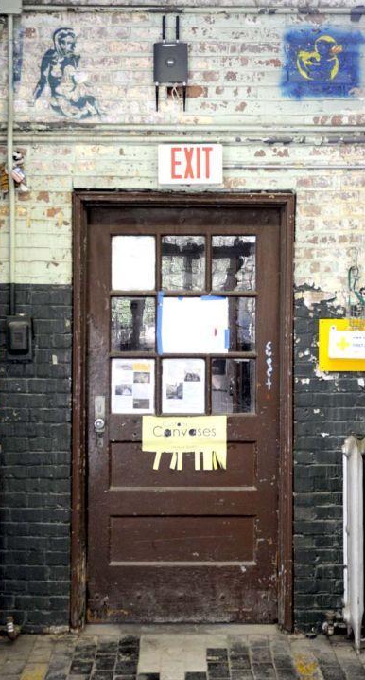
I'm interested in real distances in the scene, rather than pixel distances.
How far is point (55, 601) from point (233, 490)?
49.9 inches

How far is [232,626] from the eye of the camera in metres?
4.42

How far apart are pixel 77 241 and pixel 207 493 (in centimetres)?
173

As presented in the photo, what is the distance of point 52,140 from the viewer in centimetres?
429

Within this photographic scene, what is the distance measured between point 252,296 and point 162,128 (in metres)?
1.15

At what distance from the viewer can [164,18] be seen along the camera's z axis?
4.28 m

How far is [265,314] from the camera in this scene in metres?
4.44

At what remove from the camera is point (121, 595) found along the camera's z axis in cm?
445

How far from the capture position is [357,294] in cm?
433

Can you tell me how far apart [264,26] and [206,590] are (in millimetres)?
3431

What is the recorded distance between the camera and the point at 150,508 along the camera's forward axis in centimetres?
444

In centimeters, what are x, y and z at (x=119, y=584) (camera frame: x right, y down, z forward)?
(-39, 151, 445)

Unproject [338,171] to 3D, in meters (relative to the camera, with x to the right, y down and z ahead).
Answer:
(0.93, -1.00, 4.32)

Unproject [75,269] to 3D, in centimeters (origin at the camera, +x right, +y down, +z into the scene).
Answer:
(-64, -42, 432)

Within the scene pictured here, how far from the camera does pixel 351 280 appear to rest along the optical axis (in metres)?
4.33

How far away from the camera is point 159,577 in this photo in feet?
14.6

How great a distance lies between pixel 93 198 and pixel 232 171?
0.84m

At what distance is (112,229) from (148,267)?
1.04 feet
